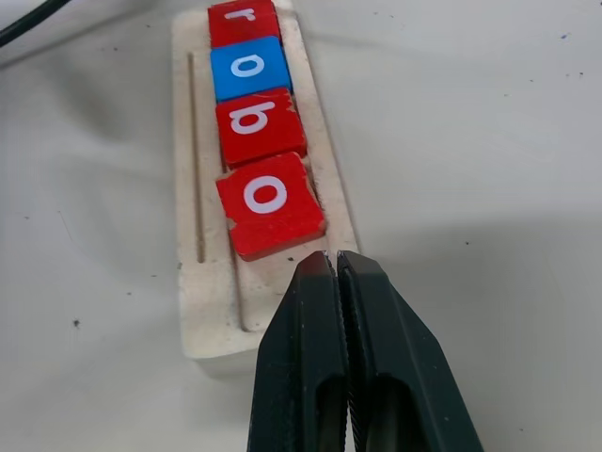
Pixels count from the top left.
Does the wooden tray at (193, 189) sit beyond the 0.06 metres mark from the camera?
Yes.
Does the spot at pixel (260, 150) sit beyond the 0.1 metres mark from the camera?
Yes.
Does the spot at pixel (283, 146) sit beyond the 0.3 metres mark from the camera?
No.
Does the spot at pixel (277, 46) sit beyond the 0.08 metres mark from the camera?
Yes.
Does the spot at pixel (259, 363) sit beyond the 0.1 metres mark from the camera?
No.
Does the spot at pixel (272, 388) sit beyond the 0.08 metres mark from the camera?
No.
